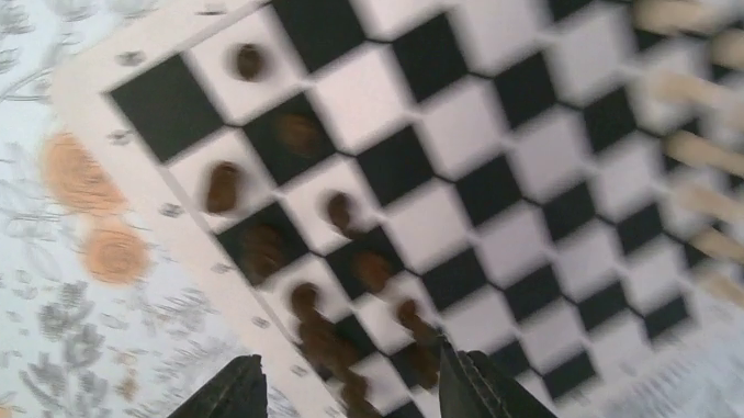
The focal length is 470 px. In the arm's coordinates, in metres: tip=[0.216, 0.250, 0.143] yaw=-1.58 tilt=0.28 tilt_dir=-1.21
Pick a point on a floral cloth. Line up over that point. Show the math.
Floral cloth: at (101, 337)
Spot straight below the gripper: (290, 190)
Gap right in the picture ≈ -0.096 m
Gap up in the picture ≈ -0.067 m
Picture right, in the arm's axes = (cos(yaw), sin(yaw)) = (cos(-1.58), sin(-1.58)) = (-0.009, -1.000)
Picture up, in the arm's axes = (-sin(yaw), cos(yaw)) = (1.000, -0.009)
Move = gap right * picture right + gap up * picture up = -0.096 * (-0.009, -1.000) + (-0.067) * (1.000, -0.009) = (-0.066, 0.097) m
Goal = tip + move = (0.216, 0.250) + (-0.066, 0.097) = (0.150, 0.347) m
Length of the move = sqrt((-0.066)^2 + 0.097^2) = 0.117 m
Already lined up (within 0.02 m)? 0.117 >= 0.02, so no
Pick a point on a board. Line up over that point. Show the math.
Board: at (466, 65)
Spot straight below the gripper: (290, 190)
Gap right in the picture ≈ 0.086 m
Gap up in the picture ≈ 0.054 m
Picture right, in the arm's axes = (cos(yaw), sin(yaw)) = (cos(-1.58), sin(-1.58)) = (-0.009, -1.000)
Picture up, in the arm's axes = (-sin(yaw), cos(yaw)) = (1.000, -0.009)
Move = gap right * picture right + gap up * picture up = 0.086 * (-0.009, -1.000) + 0.054 * (1.000, -0.009) = (0.053, -0.086) m
Goal = tip + move = (0.216, 0.250) + (0.053, -0.086) = (0.269, 0.164) m
Length of the move = sqrt(0.053^2 + (-0.086)^2) = 0.101 m
Already lined up (within 0.02 m)? 0.101 >= 0.02, so no
